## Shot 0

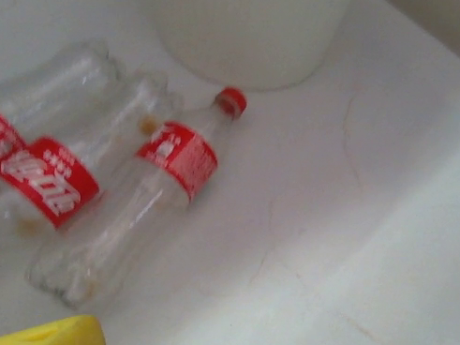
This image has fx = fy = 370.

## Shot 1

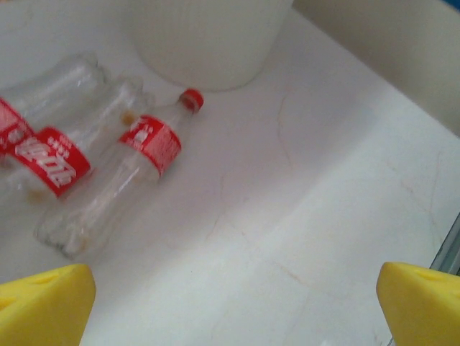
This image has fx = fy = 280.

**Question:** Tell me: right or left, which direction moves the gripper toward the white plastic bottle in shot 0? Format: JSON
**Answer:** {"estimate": "left"}

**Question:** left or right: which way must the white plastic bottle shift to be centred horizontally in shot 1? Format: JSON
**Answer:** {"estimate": "right"}

